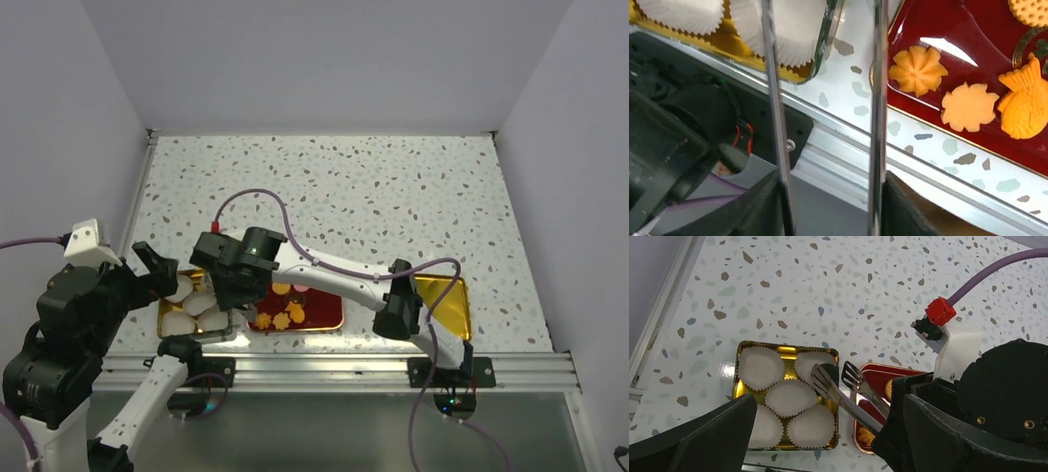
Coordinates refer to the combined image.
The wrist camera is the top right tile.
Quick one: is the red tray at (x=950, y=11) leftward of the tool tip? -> No
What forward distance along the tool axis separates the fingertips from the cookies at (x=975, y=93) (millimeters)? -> 105 mm
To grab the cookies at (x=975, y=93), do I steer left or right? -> Right
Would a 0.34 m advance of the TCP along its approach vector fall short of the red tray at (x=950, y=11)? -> No
